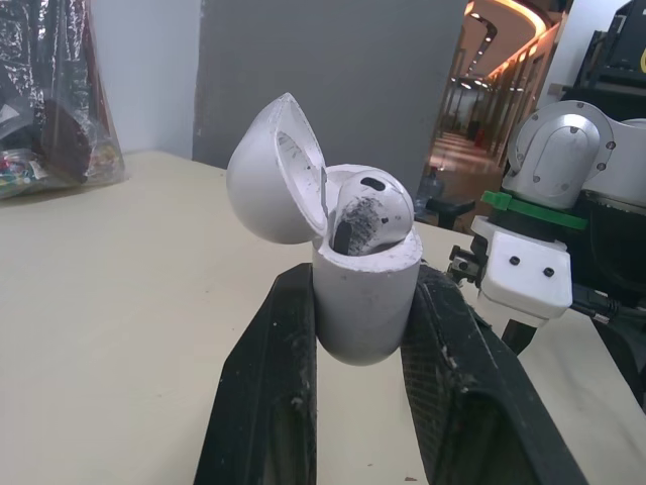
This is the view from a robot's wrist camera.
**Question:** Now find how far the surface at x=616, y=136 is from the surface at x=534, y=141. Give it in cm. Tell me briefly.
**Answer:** Somewhere around 4.5 centimetres.

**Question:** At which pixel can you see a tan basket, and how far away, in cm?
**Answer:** I don't see any tan basket in this image.

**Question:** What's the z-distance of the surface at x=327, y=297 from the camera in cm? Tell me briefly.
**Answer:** Its depth is about 7.3 centimetres.

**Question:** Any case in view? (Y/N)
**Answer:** Y

